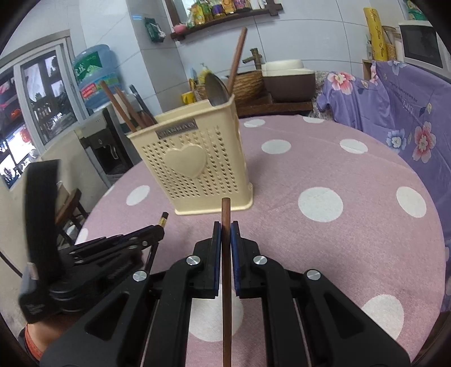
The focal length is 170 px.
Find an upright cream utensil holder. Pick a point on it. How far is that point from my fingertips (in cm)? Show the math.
Where the fingertips would meet: pixel (226, 230), depth ~ 12.9 cm
Upright cream utensil holder: pixel (197, 169), depth ~ 22.1 cm
Forward = object depth - fingertip depth = 22.1 - 12.9 = 9.2 cm
Right of the fingertips ~ -3.7 cm
Down from the fingertips ~ -5.3 cm
Straight-line distance = sqrt(forward**2 + right**2 + down**2) = sqrt(9.2**2 + (-3.7)**2 + (-5.3)**2) = 11.2 cm
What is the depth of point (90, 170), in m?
0.898
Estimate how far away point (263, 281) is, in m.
0.065
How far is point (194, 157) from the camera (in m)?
0.208
